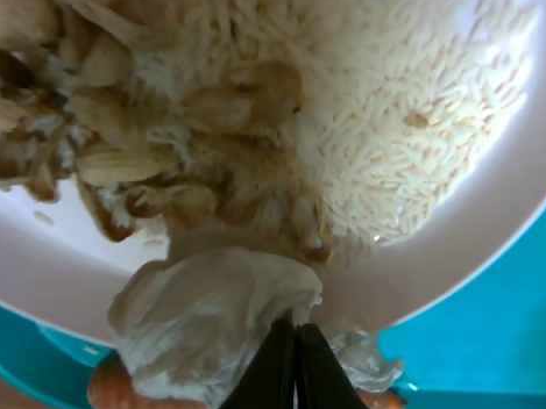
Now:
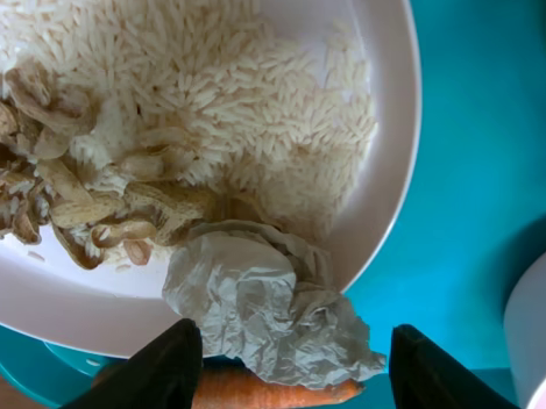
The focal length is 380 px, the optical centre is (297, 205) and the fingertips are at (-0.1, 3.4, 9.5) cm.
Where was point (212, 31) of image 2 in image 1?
out of view
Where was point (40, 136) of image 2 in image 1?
[94, 47]
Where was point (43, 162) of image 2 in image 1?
[83, 91]
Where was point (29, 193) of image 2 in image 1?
[54, 134]
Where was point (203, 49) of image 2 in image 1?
out of view
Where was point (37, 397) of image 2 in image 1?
[16, 382]
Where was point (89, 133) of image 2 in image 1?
[157, 55]
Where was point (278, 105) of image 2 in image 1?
[406, 53]
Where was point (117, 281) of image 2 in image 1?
[139, 259]
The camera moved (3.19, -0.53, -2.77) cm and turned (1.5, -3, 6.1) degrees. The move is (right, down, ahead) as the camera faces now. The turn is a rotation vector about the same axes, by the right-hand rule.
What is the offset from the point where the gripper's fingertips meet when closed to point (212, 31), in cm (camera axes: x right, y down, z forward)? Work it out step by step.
Match in image 1: out of view, so can't triangulate
Estimated depth ≈ 10.4 cm
Right of the camera = (x − centre x) × depth ÷ focal length = (212 − 297) × 10.4 ÷ 380 = -2.3 cm
Down from the camera = (y − centre y) × depth ÷ focal length = (31 − 205) × 10.4 ÷ 380 = -4.8 cm
From the fingertips = (right, down, depth) − fingertips = (-2.3, -4.8, 10.4) − (-0.1, 3.4, 9.5) = (-2.2, -8.2, 0.9) cm
Would the fingertips close on that exact spot? no
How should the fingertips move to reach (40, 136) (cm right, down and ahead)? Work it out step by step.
Match in image 1: (94, 47)
Lens distortion: small
With the camera's turn undone = (94, 47) rotated by (-1.5, 3, -6.1) degrees = (106, 83)
Shift in x = 106 − 40 = 66 px
Pixels from centre = 106 − 297 = -191 px
Depth = (focal length × move right − pixels from centre × move ahead) ÷ shift = (380 × 3.19 − (-191) × (-2.77)) ÷ 66 = (1212.2 − 529.07) ÷ 66 = 683.13 ÷ 66 = 10.4 cm
Right of the camera = (x − centre x) × depth ÷ focal length = (40 − 297) × 10.4 ÷ 380 = -7.0 cm
Down from the camera = (y − centre y) × depth ÷ focal length = (136 − 205) × 10.4 ÷ 380 = -1.9 cm
From the fingertips = (right, down, depth) − fingertips = (-7.0, -1.9, 10.4) − (-0.1, 3.4, 9.5) = (-6.9, -5.3, 0.9) cm
Would the fingertips close on that exact spot? no
